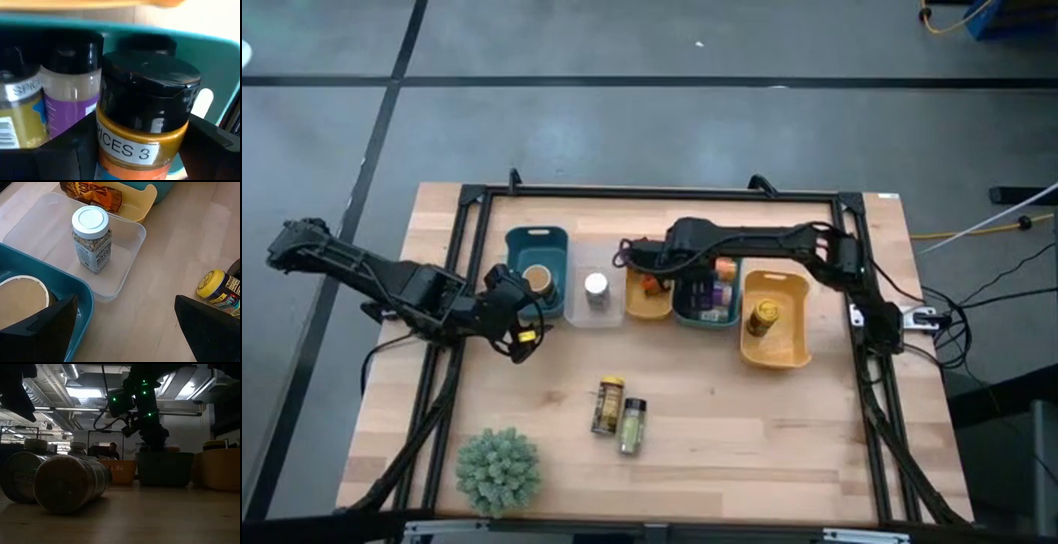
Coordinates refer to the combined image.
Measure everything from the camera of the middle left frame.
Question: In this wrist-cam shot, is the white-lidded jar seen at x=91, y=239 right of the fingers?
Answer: no

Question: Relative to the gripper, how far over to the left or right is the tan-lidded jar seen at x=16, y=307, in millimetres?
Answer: 97mm left

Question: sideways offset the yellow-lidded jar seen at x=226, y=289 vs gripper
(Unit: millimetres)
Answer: 160mm right

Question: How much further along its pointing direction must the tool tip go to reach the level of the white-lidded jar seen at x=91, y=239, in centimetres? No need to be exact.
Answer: 11cm

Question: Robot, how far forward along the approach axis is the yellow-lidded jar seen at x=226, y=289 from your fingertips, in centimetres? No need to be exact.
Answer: 11cm

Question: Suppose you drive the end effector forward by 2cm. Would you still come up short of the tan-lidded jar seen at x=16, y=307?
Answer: yes

